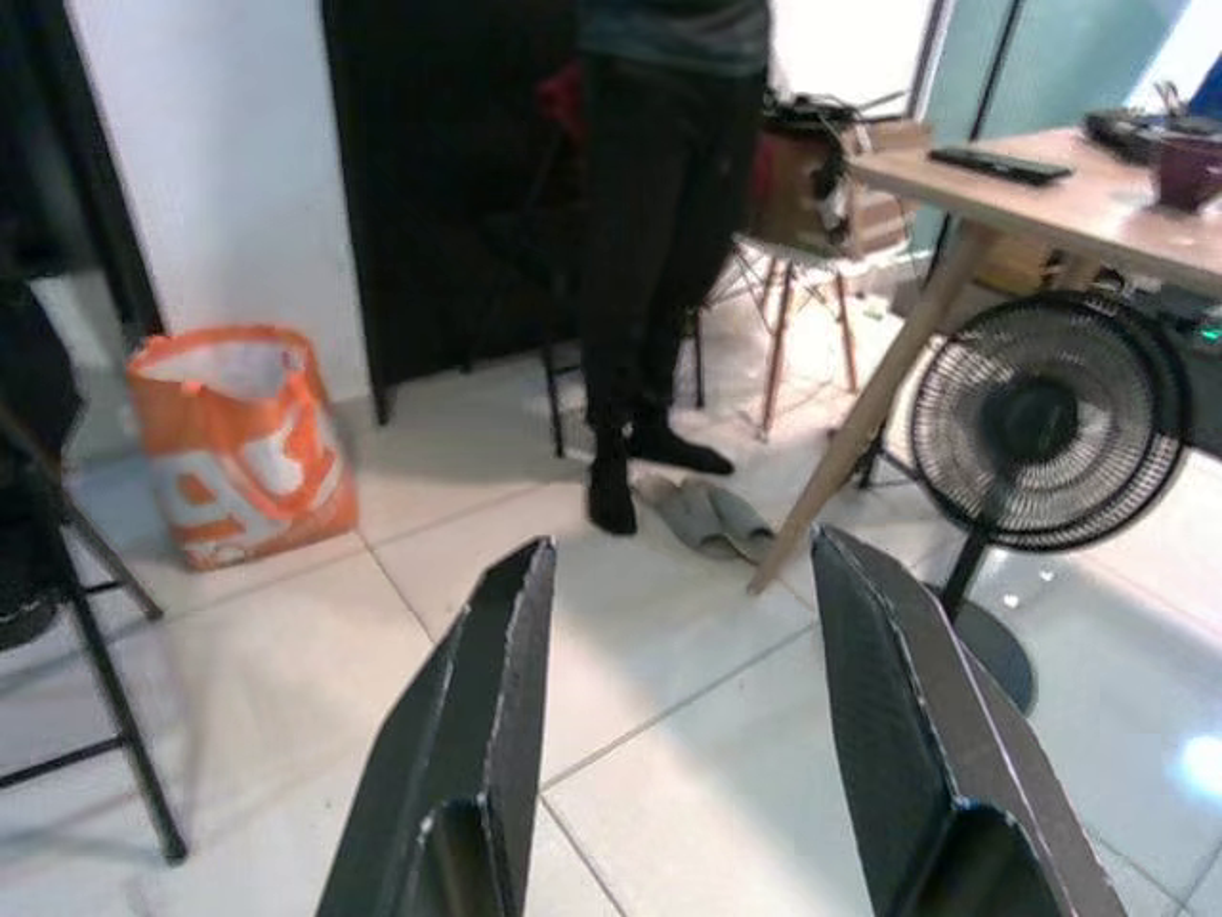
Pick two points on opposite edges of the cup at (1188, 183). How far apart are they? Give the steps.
Physical span ≈ 7.8 cm
Edges: (1188, 138), (1188, 211)
Apparent span = 211 − 138 = 73 px
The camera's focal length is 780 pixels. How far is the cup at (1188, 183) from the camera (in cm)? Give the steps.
Depth = focal length × physical span ÷ apparent span = 780 × 7.8 ÷ 73 = 83.3 cm
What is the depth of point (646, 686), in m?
1.09
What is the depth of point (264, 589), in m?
1.17
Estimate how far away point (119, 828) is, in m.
0.87
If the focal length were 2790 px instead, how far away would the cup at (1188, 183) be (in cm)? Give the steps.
Depth = focal length × physical span ÷ apparent span = 2790 × 7.8 ÷ 73 = 298.1 cm
